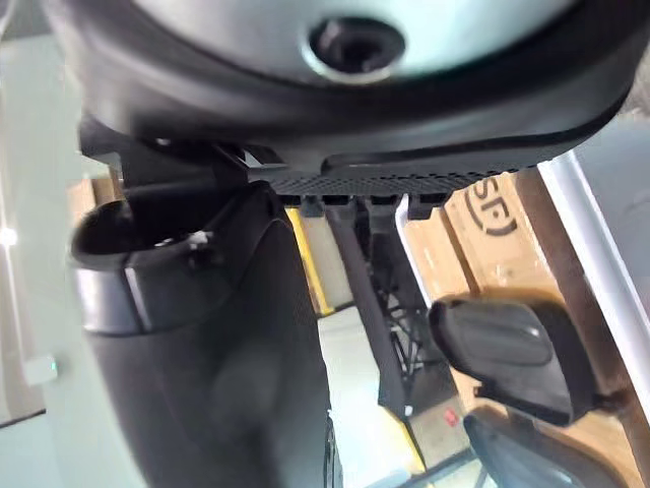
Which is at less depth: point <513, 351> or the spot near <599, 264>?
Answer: the spot near <599, 264>
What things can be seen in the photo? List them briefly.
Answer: Black plastic hardware, cardboard boxes, a pale surface, yellow strips
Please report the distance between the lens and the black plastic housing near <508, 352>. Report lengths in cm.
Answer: about 41.8 centimetres
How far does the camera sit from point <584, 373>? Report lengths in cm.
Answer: about 32.9 centimetres
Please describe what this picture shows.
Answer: A tilted, slightly blurry close-up of black gripper or camera hardware, with brown cardboard boxes and bright surfaces behind it.
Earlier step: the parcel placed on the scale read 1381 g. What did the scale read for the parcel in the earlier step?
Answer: 1381 g
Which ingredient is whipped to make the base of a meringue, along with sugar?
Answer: Egg whites
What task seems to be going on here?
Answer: It isn't clear, but the gripper seems to be held or moving near some cardboard boxes in a work area.
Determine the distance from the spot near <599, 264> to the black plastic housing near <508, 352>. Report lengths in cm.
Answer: about 19.4 centimetres
